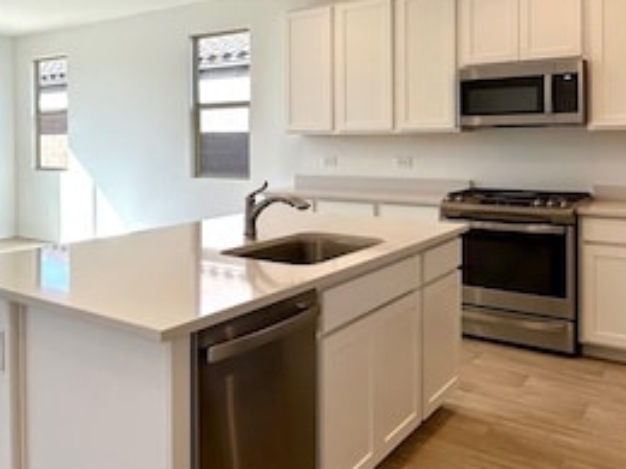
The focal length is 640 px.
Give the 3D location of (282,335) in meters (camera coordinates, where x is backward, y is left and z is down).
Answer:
(-1.95, 0.11, 0.28)

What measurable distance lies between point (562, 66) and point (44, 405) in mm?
3688

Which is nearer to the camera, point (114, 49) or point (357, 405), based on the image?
point (357, 405)

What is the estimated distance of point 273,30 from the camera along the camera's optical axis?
577cm

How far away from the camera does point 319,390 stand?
2.22 metres

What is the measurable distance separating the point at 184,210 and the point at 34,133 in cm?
269

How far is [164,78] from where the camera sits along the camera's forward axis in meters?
6.44

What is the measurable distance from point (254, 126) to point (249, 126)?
0.07 metres

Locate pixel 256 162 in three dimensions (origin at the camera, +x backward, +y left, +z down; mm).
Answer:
(-6084, 568, -703)

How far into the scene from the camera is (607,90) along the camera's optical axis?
4.29 m

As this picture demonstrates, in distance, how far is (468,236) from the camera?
455 centimetres

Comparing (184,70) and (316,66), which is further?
(184,70)

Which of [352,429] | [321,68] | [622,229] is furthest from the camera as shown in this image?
[321,68]

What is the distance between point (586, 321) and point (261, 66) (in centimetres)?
323

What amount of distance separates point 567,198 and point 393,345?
2.28 meters

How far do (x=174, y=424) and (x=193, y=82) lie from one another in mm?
5192

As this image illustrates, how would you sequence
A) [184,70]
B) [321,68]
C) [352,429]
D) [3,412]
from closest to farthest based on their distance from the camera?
[3,412], [352,429], [321,68], [184,70]

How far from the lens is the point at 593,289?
4.34 metres

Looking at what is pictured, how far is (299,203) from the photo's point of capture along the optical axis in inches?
106

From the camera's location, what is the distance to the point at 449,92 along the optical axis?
4722 mm

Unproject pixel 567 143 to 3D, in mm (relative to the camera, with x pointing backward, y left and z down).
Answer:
(-4743, -1598, -657)

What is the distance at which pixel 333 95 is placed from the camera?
202 inches

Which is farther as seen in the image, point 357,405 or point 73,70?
point 73,70
